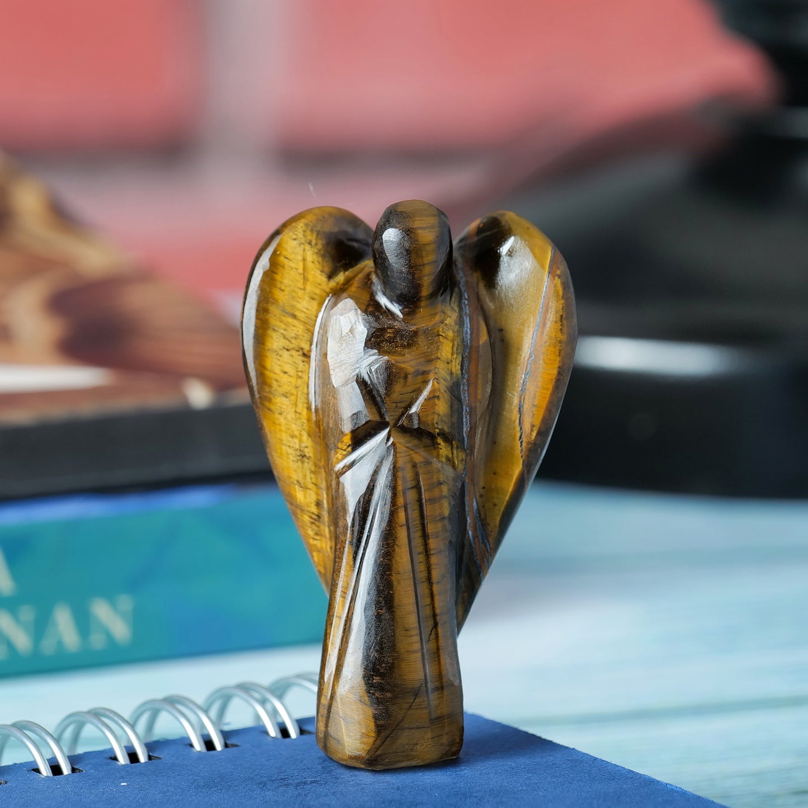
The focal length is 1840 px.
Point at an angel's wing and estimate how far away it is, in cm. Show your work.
Location: (516, 373)
Edge pixels: (458, 625), (526, 221)
Size in the image = √((526 − 458)² + (625 − 221)²) = 410 px
Physical size ≈ 3.9 cm
Depth = focal length × physical size ÷ size in the image = 1840 × 3.9 ÷ 410 = 17.5 cm
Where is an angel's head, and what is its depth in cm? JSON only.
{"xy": [412, 251], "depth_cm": 16.5}
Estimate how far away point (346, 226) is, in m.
0.178
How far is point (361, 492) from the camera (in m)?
0.171
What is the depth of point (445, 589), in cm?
17.3
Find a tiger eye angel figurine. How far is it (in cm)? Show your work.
Location: (404, 443)
Edge pixels: (388, 766), (416, 201)
Size in the image = √((416 − 388)² + (766 − 201)²) = 566 px
Physical size ≈ 5.3 cm
Depth = focal length × physical size ÷ size in the image = 1840 × 5.3 ÷ 566 = 17.2 cm
